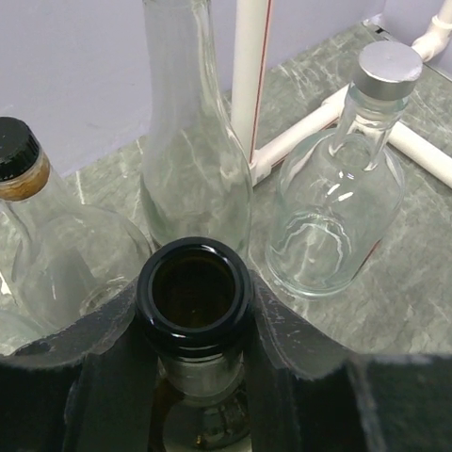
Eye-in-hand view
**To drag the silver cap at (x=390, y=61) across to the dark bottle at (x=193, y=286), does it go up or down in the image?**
Down.

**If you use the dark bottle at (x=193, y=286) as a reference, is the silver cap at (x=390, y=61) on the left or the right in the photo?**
Right.

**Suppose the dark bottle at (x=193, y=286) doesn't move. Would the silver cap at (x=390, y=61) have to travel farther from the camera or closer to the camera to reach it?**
Closer.

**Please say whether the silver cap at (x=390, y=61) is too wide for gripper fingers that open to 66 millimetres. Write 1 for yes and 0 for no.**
0

